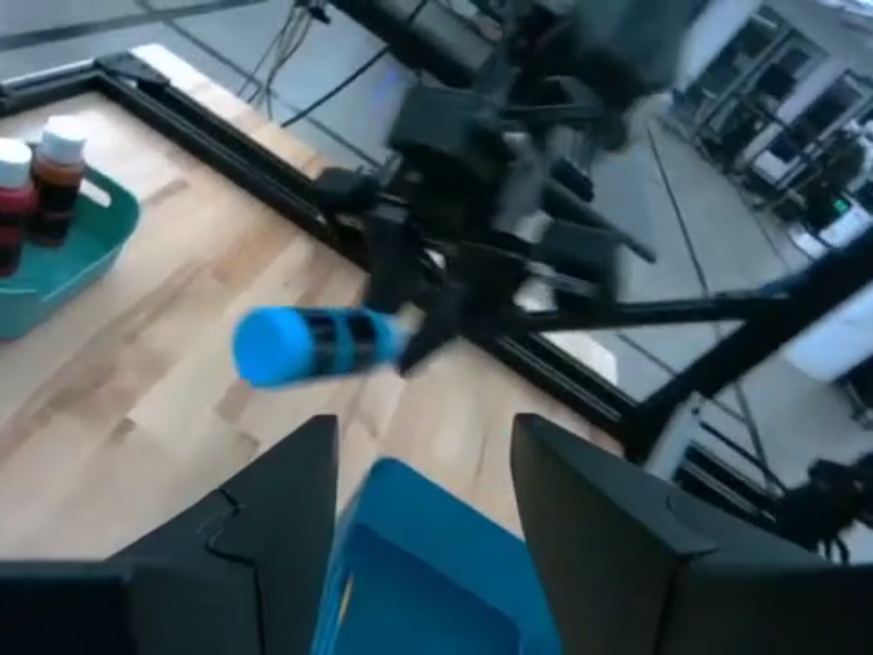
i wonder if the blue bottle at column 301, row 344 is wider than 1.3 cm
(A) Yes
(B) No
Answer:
A
